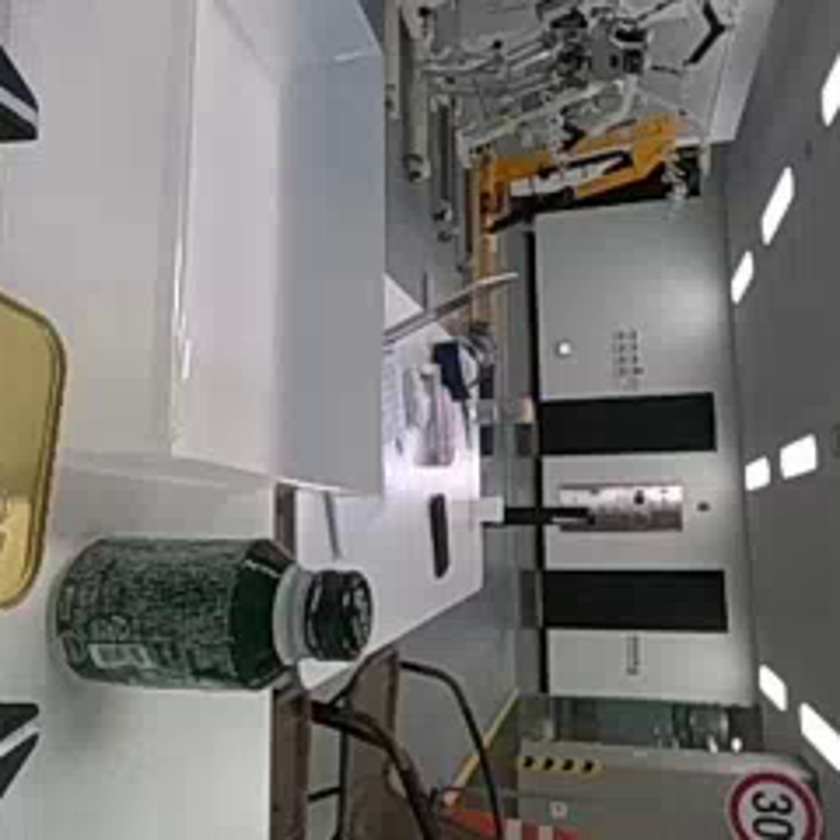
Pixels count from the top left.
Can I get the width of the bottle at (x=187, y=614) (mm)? Around 61 mm, I'd say.
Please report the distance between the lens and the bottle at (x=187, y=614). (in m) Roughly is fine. It's roughly 0.31 m from the lens.
